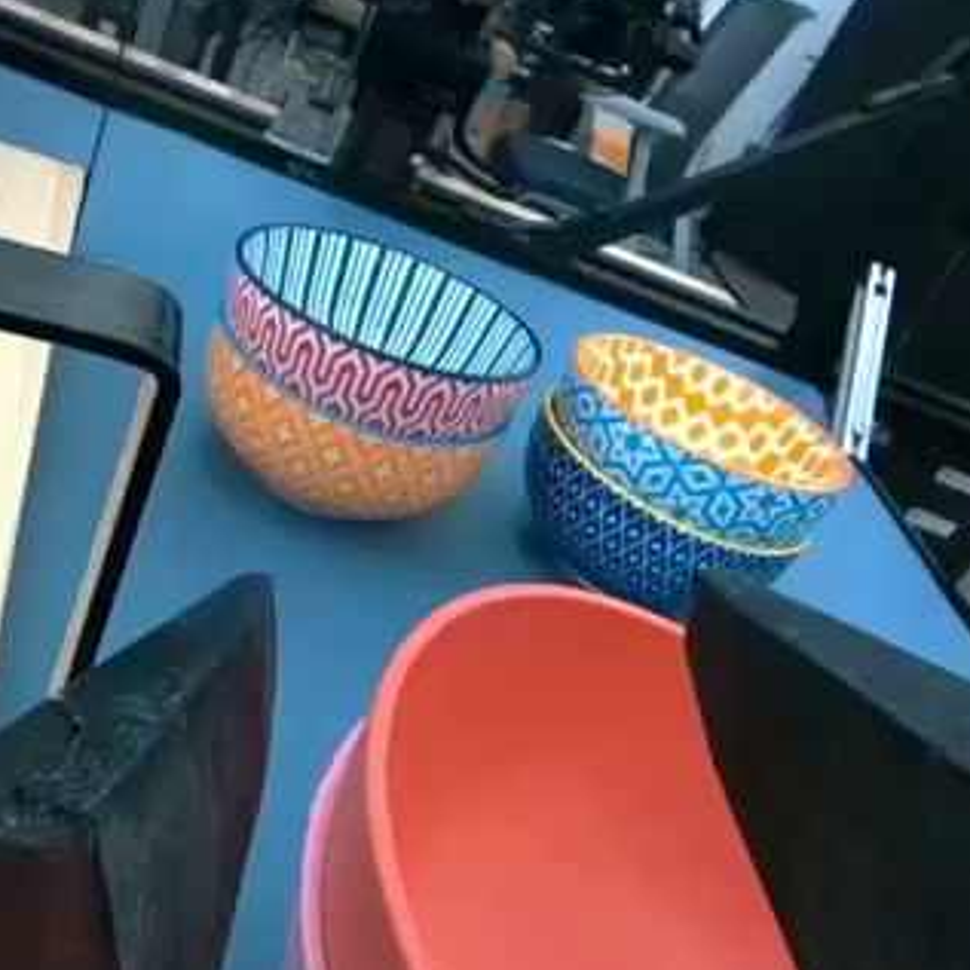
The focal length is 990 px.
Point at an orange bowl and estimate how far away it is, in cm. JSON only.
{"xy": [353, 475], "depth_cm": 34.4}
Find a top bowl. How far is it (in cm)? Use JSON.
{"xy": [448, 338], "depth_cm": 42.0}
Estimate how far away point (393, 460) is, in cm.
33.9
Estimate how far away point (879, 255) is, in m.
0.747
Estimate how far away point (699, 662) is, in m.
0.104
